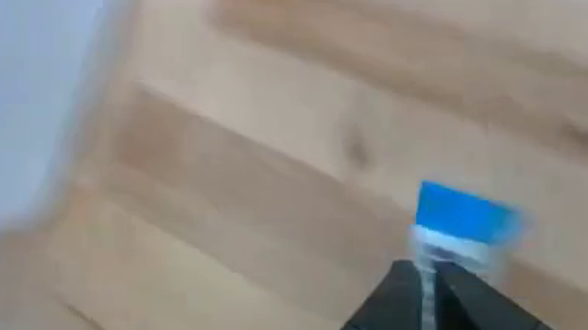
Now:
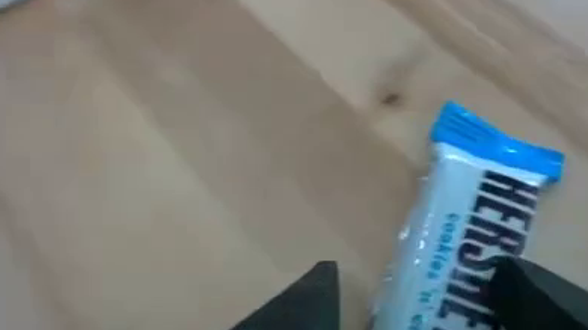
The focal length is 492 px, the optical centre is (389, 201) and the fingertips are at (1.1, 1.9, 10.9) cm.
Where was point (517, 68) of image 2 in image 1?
[446, 82]
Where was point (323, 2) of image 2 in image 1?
[266, 88]
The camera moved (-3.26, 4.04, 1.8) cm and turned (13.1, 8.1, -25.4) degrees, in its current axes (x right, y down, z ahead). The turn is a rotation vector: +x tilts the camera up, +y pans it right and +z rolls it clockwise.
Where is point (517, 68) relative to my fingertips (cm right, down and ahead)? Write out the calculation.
In image 1: (446, 82)
Lens distortion: small
Without the rotation = (446, 82) rotated by (-13.1, -8.1, 25.4) degrees = (397, 214)
Disparity in y = 214 − 68 = 146 px
Pixels from centre = 214 − 201 = 13 px
Depth = (focal length × move down − pixels from centre × move ahead) / disparity = (492 × 4.04 − 13 × 1.8) / 146 = (1987.68 − 23.4) / 146 = 1964.28 / 146 = 13.5 cm
Right of the camera = (x − centre x) × depth / focal length = (517 − 389) × 13.5 / 492 = 3.5 cm
Down from the camera = (y − centre y) × depth / focal length = (68 − 201) × 13.5 / 492 = -3.6 cm
Offset = (right, down, depth) − fingertips = (3.5, -3.6, 13.5) − (1.1, 1.9, 10.9) = (2.4, -5.5, 2.6) cm
Would closing now pinch that exact spot? no
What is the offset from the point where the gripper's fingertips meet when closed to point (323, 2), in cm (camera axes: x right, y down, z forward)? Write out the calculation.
In image 1: (266, 88)
Lens distortion: small
Without the rotation = (266, 88) rotated by (-13.1, -8.1, 25.4) degrees = (234, 140)
Disparity in y = 140 − 2 = 138 px
Pixels from centre = 140 − 201 = -61 px
Depth = (focal length × move down − pixels from centre × move ahead) / disparity = (492 × 4.04 − (-61) × 1.8) / 138 = (1987.68 − (-109.8)) / 138 = 2097.48 / 138 = 15.2 cm
Right of the camera = (x − centre x) × depth / focal length = (323 − 389) × 15.2 / 492 = -2.0 cm
Down from the camera = (y − centre y) × depth / focal length = (2 − 201) × 15.2 / 492 = -6.1 cm
Offset = (right, down, depth) − fingertips = (-2.0, -6.1, 15.2) − (1.1, 1.9, 10.9) = (-3.1, -8.0, 4.3) cm
Would closing now pinch that exact spot? no
